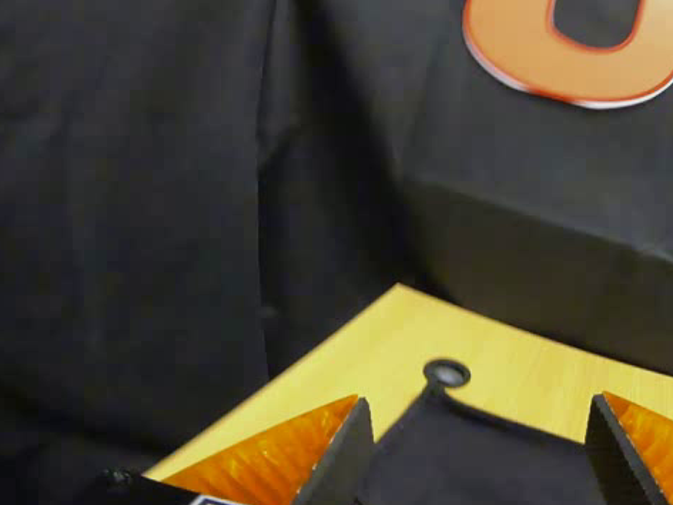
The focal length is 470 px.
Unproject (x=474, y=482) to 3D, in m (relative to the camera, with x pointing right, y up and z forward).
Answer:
(0.106, -0.243, 0.358)

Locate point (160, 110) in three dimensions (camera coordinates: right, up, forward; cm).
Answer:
(-27.6, 22.1, 61.5)

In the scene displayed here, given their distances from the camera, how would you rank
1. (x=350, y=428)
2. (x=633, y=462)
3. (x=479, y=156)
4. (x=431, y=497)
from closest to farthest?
(x=633, y=462) < (x=350, y=428) < (x=431, y=497) < (x=479, y=156)

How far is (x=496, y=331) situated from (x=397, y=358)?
16.0 centimetres

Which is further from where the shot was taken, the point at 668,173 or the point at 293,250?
the point at 293,250

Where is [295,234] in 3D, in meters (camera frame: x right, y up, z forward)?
(-0.069, 0.032, 0.760)

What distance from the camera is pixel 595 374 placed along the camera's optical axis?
50.0 centimetres

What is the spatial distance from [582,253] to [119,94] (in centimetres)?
66.8

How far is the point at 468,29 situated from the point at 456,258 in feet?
1.12

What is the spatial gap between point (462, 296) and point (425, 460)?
0.984ft

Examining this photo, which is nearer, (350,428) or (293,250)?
(350,428)

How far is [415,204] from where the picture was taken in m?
0.59

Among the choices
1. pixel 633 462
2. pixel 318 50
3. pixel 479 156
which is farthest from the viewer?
pixel 318 50

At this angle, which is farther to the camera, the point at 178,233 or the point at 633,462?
the point at 178,233

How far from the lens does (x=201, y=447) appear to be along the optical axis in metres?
0.39

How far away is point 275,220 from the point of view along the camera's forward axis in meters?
0.76

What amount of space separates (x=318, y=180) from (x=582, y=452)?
21.96 inches

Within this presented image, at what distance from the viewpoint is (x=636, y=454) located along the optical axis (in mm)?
89

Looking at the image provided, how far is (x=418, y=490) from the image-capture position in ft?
1.16

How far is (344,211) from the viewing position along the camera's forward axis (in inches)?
27.79

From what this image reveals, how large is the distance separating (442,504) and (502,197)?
0.39m

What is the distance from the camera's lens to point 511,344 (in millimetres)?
563

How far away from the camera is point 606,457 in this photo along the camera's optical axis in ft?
0.35
